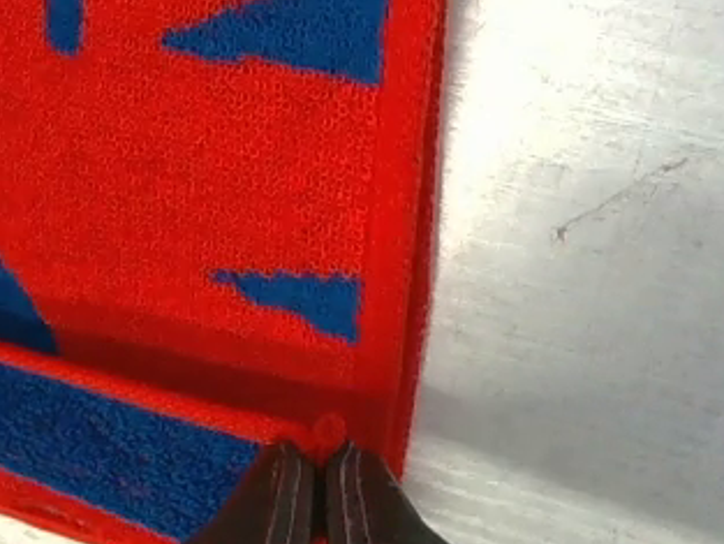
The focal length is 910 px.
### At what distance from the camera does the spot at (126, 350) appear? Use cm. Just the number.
17.2

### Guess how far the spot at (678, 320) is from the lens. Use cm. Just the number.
13.9

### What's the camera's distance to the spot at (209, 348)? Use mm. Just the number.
165

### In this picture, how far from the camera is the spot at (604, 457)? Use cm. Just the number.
15.1

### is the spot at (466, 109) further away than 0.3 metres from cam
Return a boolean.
False

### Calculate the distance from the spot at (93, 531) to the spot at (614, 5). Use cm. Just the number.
14.8

